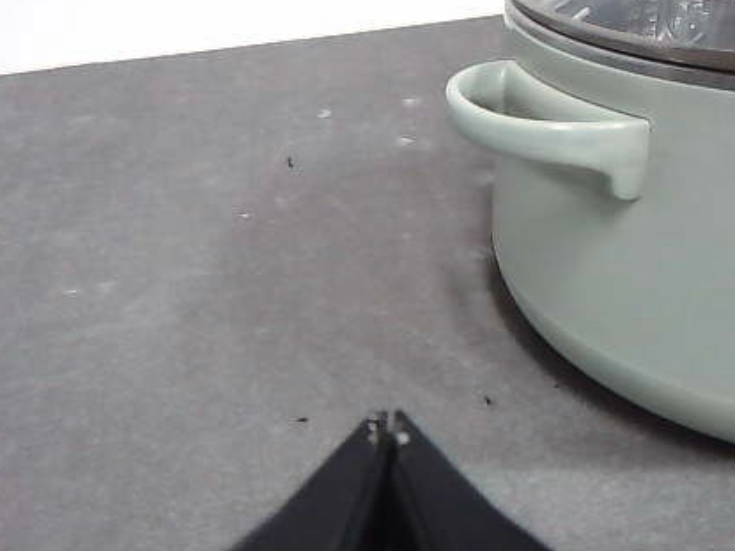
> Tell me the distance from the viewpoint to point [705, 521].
0.255 metres
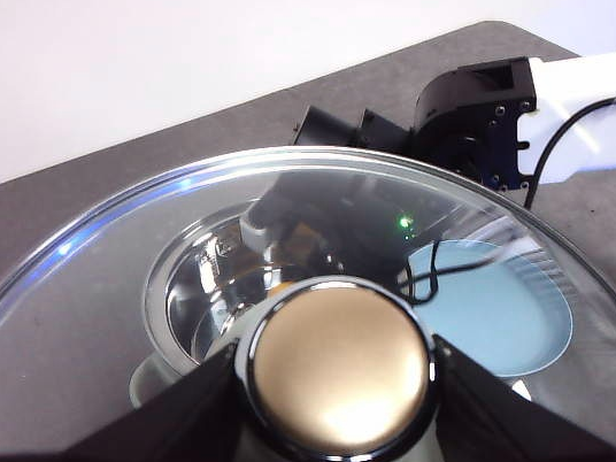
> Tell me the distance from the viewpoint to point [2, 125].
0.750 metres
